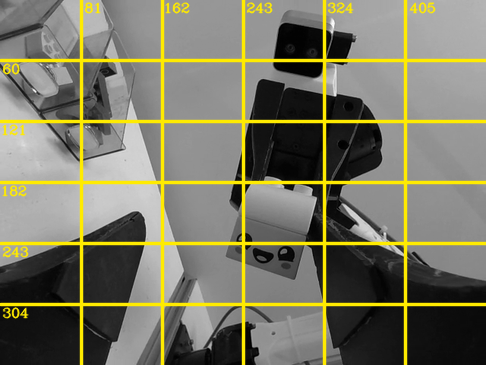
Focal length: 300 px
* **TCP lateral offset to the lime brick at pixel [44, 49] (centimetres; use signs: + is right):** -18.9
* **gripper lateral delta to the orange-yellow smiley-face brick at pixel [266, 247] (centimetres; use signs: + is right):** +1.8
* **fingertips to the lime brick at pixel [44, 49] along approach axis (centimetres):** 20.8
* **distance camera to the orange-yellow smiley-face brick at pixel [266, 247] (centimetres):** 13.0
